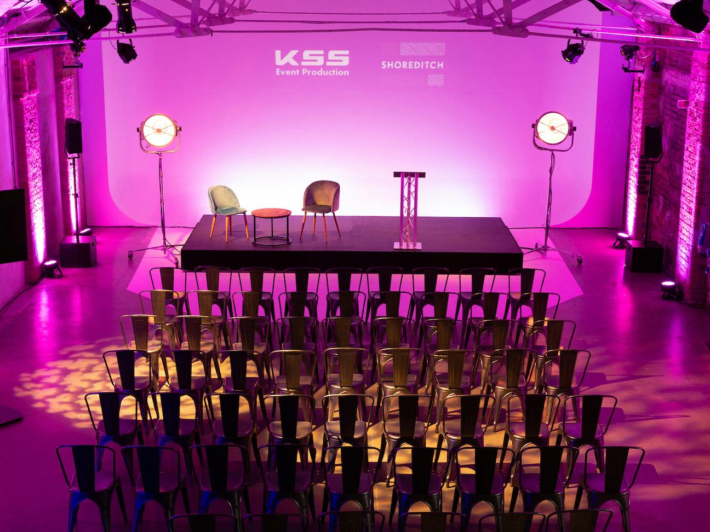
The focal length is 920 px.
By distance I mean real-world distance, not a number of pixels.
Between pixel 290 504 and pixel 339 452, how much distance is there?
72 cm

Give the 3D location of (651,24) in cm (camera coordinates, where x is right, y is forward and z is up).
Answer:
(437, 1372, 356)

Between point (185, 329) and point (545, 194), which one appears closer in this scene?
point (185, 329)

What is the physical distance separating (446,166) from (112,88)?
563 cm

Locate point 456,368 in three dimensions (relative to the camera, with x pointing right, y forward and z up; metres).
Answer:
(0.87, 7.91, -0.87)

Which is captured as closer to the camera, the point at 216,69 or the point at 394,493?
the point at 394,493

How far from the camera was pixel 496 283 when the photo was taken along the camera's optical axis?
13.0 meters

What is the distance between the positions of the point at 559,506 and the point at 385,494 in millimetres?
1442

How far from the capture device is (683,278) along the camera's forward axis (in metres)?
12.4

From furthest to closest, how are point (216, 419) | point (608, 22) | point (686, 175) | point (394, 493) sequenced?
point (608, 22) → point (686, 175) → point (216, 419) → point (394, 493)

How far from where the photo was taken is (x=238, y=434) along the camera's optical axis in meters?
7.05

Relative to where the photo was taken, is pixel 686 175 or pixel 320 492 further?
pixel 686 175

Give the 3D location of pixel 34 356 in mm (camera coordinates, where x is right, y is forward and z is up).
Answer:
(-3524, 10045, -996)

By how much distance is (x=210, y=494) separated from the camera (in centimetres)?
625

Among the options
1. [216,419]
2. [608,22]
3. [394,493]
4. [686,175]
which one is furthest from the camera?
[608,22]

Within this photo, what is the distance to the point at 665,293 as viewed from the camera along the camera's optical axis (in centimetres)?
1235

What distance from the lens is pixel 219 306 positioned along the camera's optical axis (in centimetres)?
1033

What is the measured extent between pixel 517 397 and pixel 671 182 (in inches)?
243

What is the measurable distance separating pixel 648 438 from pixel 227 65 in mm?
9431

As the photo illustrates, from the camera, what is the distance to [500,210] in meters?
15.5

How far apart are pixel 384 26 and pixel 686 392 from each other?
7961 mm

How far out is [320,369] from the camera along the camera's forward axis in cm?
977

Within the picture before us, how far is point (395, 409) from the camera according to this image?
28.3 feet
